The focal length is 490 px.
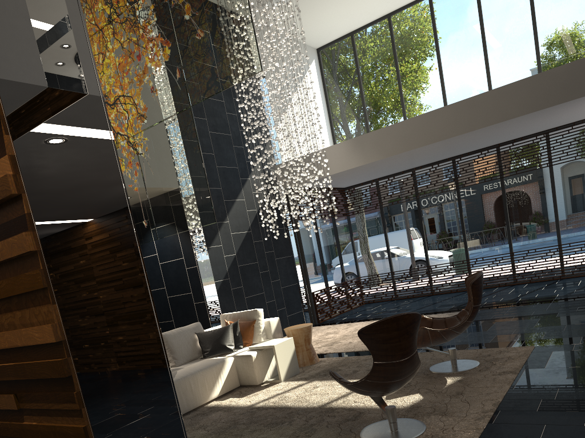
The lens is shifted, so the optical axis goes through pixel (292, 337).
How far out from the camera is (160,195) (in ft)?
8.74

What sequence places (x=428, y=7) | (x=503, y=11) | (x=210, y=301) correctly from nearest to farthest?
(x=210, y=301) → (x=503, y=11) → (x=428, y=7)

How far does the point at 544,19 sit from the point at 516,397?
8.32 meters

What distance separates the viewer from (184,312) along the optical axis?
26.4 ft

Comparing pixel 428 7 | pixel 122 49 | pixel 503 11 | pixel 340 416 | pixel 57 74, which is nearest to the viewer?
pixel 57 74

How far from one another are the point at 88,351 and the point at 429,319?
4.46 m

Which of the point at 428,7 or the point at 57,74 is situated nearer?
the point at 57,74

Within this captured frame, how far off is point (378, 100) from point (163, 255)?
20.2 feet

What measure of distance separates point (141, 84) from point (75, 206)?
1563mm

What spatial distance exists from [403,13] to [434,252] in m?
4.88

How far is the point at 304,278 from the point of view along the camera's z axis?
10.1m

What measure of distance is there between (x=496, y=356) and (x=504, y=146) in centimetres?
628

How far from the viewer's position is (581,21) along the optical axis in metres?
8.50

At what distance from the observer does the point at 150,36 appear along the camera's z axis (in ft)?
8.01

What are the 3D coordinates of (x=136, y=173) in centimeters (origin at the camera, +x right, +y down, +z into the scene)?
(-87, -91, 273)

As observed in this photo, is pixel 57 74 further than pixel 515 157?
No

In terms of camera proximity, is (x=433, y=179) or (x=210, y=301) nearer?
(x=210, y=301)

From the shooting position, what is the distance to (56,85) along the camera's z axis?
1311mm

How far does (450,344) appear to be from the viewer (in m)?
6.07

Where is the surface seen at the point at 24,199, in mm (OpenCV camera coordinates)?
(-664, -341, 1221)

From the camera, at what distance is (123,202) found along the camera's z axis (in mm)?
1457

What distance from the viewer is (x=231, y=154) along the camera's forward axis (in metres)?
8.51

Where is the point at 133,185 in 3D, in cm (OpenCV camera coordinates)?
(-89, -85, 276)
